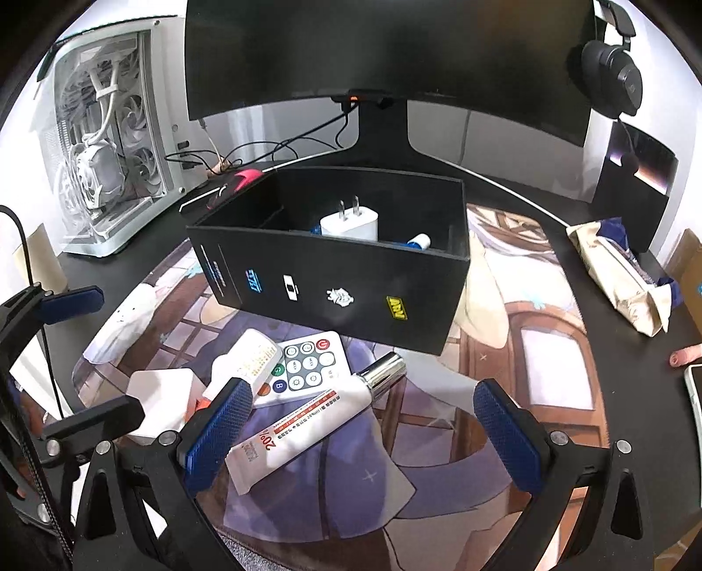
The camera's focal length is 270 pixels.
1. how wide the silver cap is? Answer in inches.
0.6 inches
2. what depth is the silver cap at
A) 1.4 inches
B) 5.4 inches
C) 2.7 inches
D) 10.8 inches
B
3. Quick one: depth of the white tube near (257,457)?
A) 9.0 inches
B) 4.1 inches
B
4. The silver cap near (388,369) from the white tube near (257,457), distance?
A) 6.8 inches
B) 2.2 inches
C) 3.2 inches
D) 4.6 inches
C
